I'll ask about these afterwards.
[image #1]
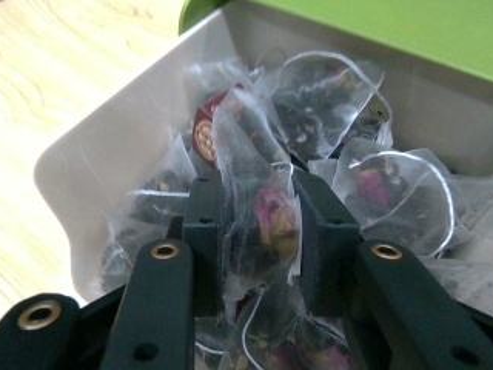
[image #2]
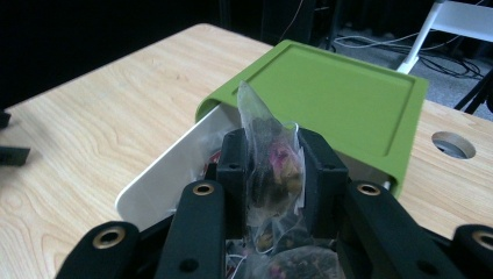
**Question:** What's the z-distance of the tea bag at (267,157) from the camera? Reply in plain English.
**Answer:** The tea bag at (267,157) is at a depth of 9.0 centimetres.

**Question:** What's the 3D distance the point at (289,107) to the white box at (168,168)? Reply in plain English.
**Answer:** Taking depth into account, the point at (289,107) and the white box at (168,168) are 9.8 centimetres apart.

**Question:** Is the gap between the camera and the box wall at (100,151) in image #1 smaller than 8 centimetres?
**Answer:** nope

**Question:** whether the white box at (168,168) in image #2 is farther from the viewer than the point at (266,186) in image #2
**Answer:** yep

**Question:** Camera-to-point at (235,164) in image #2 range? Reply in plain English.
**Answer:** The point at (235,164) in image #2 has a depth from the camera of 7.7 centimetres.

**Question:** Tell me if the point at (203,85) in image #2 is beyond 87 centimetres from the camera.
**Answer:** nope

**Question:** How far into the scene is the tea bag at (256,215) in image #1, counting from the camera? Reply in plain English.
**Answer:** Relative to the camera, the tea bag at (256,215) in image #1 sits at a depth of 8.9 centimetres.

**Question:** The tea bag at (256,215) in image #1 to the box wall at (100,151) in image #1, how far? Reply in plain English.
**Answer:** The distance from the tea bag at (256,215) in image #1 to the box wall at (100,151) in image #1 is 6.8 centimetres.

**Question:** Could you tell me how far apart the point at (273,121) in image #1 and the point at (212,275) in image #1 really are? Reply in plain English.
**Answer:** The real-world distance between the point at (273,121) in image #1 and the point at (212,275) in image #1 is approximately 7.4 centimetres.

